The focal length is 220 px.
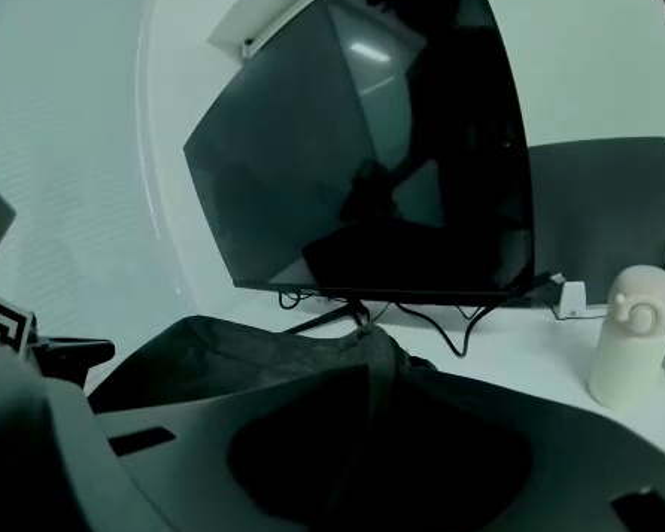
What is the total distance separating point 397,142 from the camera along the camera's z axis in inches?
7.06

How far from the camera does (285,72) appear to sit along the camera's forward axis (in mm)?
218

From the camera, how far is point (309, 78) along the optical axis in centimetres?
20.4

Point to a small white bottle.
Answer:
(634, 330)

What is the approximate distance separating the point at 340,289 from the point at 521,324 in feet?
0.90

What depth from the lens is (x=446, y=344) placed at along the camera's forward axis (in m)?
0.28

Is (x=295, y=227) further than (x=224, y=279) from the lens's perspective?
No

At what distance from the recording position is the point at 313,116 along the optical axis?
0.730ft

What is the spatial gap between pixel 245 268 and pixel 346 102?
404 millimetres

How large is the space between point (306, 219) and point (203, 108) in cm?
72.3

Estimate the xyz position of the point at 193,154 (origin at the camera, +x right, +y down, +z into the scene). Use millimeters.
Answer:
(-312, -234, 446)

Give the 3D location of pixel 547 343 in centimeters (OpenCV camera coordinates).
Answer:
(27.3, 10.7, 20.1)

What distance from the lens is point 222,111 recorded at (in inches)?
12.66

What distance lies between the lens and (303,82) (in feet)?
0.69

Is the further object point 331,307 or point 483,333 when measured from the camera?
point 331,307

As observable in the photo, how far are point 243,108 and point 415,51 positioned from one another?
9.98 inches

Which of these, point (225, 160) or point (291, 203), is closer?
point (291, 203)

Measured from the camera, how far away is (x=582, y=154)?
0.15 metres
